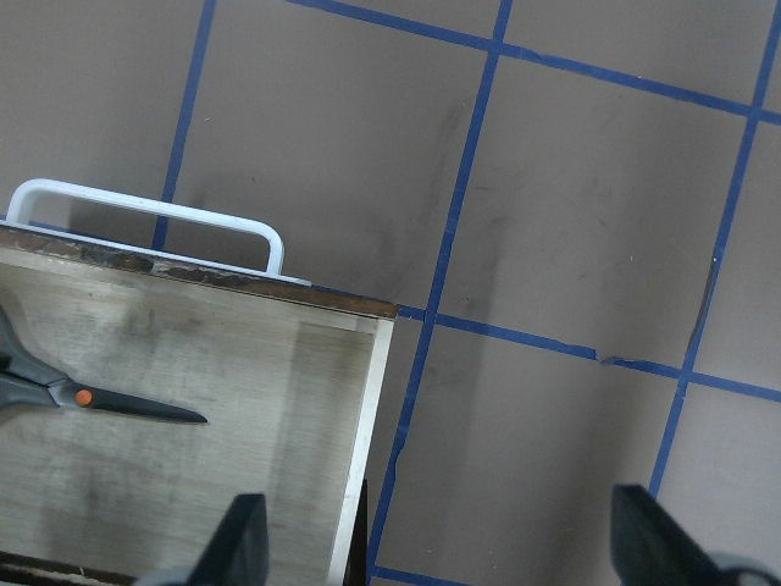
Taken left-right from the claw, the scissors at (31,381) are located 25 centimetres to the left.
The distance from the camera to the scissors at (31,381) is 37 centimetres.
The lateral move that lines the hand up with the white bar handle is 23 centimetres to the left.
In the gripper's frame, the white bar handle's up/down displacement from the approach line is 10 centimetres up.
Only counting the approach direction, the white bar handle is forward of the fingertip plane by 19 centimetres.
